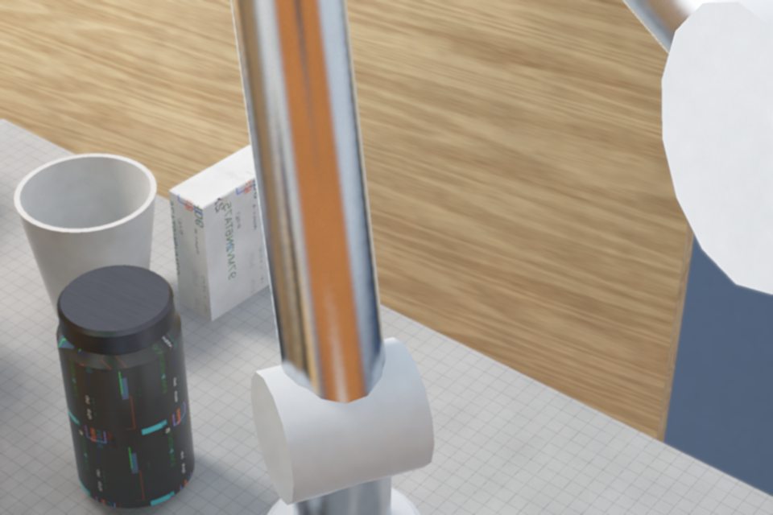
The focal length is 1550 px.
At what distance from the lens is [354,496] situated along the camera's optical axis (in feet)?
2.324

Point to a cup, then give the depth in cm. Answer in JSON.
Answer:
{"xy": [86, 205], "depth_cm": 95.1}

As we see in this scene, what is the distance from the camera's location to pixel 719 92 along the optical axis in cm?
32.3

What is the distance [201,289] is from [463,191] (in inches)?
13.76

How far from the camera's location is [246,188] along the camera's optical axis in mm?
912

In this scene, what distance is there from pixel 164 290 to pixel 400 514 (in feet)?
0.524

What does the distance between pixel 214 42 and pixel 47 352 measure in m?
0.440

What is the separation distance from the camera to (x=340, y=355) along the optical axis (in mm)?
673

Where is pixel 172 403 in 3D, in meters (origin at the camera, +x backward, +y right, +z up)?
(-0.780, -0.107, -0.073)

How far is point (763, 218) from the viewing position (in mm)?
317

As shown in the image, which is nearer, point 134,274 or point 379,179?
point 134,274

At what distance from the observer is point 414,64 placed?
1.185m

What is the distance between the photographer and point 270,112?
0.637m

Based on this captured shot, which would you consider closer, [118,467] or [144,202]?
[118,467]

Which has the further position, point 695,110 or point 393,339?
point 393,339

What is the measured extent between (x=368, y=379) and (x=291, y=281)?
0.058 m

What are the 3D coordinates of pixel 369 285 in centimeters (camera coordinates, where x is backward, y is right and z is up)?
(-67.4, -0.7, -1.2)

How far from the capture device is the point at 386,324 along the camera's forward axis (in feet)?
3.073
